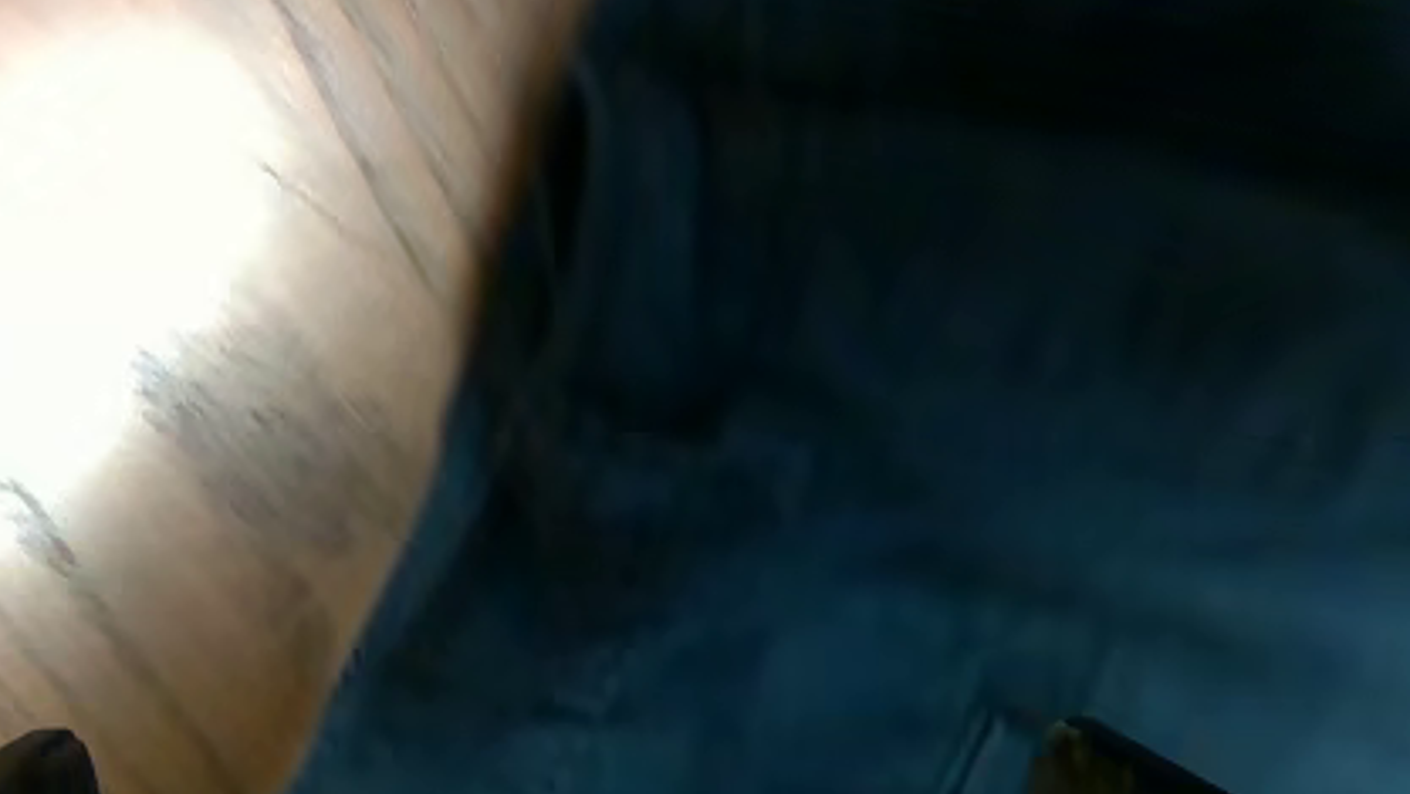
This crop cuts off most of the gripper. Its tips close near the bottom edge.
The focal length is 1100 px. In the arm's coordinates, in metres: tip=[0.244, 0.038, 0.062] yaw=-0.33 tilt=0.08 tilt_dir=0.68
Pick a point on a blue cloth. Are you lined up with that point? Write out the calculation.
Blue cloth: at (1046, 390)
Where the gripper would land: (536, 428)
Error right in the image ≈ 0.076 m
Error up in the image ≈ 0.006 m
Image right, in the arm's axes = (cos(yaw), sin(yaw)) = (cos(-0.33), sin(-0.33)) = (0.946, -0.324)
Image up, in the arm's axes = (-sin(yaw), cos(yaw)) = (0.324, 0.946)
Move = error right × image right + error up × image up = 0.076 × (0.946, -0.324) + 0.006 × (0.324, 0.946) = (0.074, -0.019) m
New position = tip + move = (0.244, 0.038) + (0.074, -0.019) = (0.318, 0.019) m
Length of the move = √(0.074² + (-0.019)²) = 0.076 m
Lined up (within 0.02 m)? 0.076 ≥ 0.02, so no
